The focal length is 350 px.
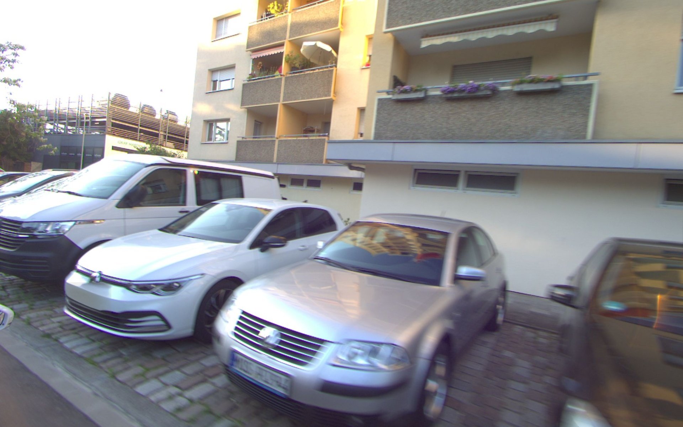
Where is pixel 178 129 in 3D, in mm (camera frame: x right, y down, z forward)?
(-19121, -10469, 40707)

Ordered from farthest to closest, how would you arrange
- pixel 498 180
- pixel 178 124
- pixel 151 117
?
1. pixel 178 124
2. pixel 151 117
3. pixel 498 180

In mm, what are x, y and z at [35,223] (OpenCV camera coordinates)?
(-3726, 3, 4250)

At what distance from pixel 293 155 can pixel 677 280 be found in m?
13.6

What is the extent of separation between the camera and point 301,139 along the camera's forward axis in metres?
15.2

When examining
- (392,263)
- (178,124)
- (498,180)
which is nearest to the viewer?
(392,263)

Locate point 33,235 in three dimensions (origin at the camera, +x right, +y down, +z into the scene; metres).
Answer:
(-3.72, 0.14, 4.22)

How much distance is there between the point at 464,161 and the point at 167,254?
5.88m

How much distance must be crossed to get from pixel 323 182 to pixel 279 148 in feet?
9.04

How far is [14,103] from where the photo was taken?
29.0m

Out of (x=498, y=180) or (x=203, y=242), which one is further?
(x=498, y=180)

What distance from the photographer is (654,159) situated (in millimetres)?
5750

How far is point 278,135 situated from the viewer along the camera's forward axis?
16017mm

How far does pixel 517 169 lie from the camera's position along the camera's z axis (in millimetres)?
7418

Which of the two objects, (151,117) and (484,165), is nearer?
(484,165)

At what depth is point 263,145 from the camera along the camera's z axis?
1654cm

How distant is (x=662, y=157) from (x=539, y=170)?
1.92 metres

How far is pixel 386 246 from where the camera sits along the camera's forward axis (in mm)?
4558

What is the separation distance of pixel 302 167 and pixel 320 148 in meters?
1.06

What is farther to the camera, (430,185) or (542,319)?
(430,185)

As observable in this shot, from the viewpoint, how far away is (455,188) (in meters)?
8.17

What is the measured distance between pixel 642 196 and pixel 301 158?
11.6 meters

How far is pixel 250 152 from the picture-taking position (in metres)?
17.0
